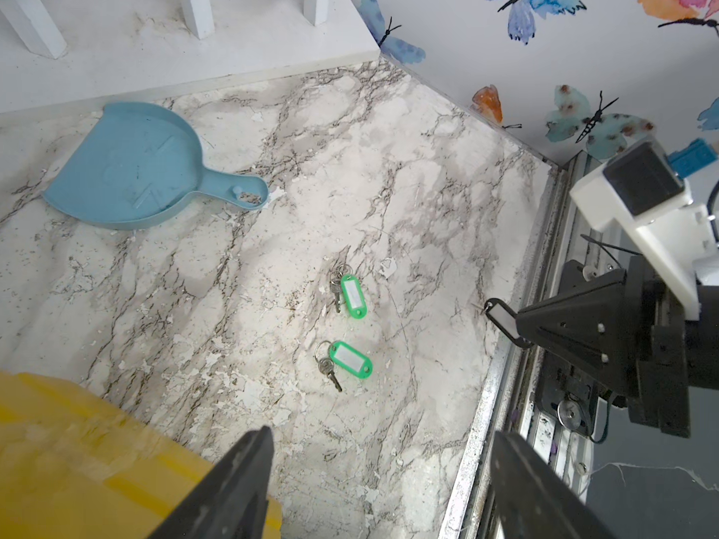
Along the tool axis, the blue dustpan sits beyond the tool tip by 29.1 centimeters.
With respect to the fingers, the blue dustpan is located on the left.
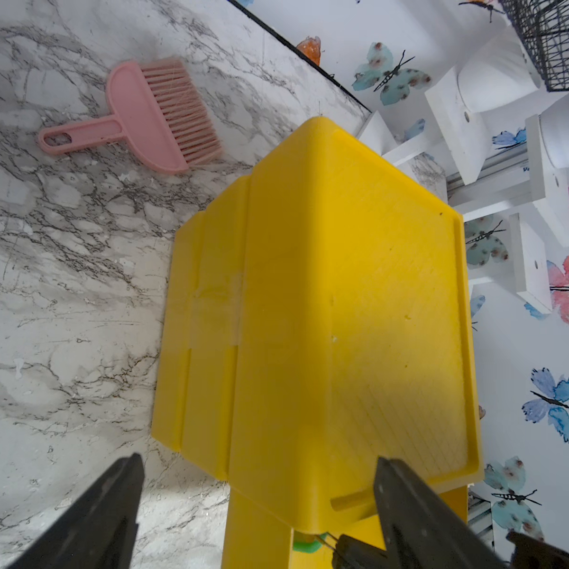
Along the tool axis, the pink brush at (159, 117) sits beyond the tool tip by 33.6 centimeters.
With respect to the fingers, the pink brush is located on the left.
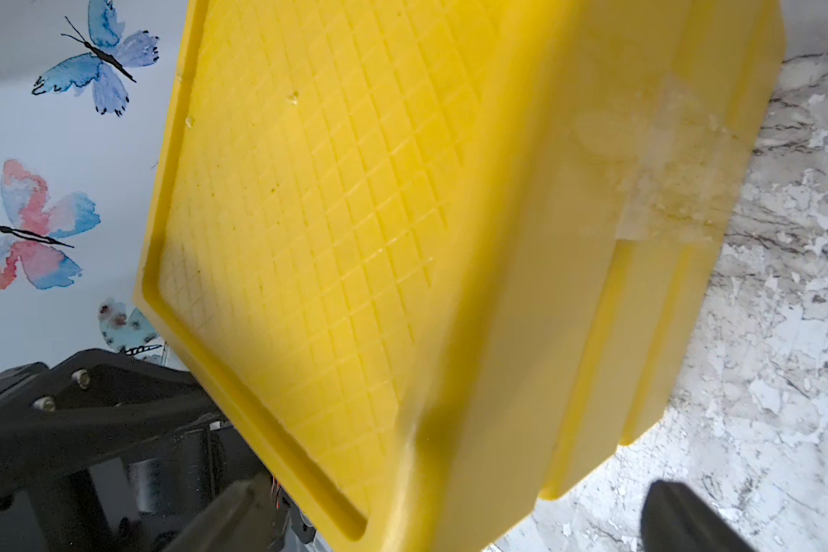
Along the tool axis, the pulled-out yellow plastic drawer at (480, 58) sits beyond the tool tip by 5.5 centimeters.
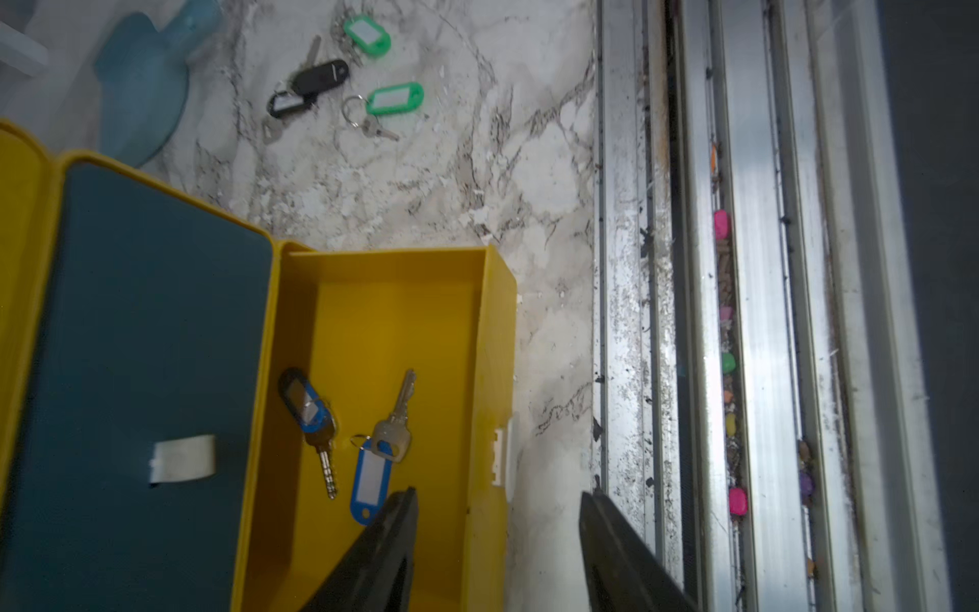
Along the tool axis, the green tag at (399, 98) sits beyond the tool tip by 23.0 centimeters.
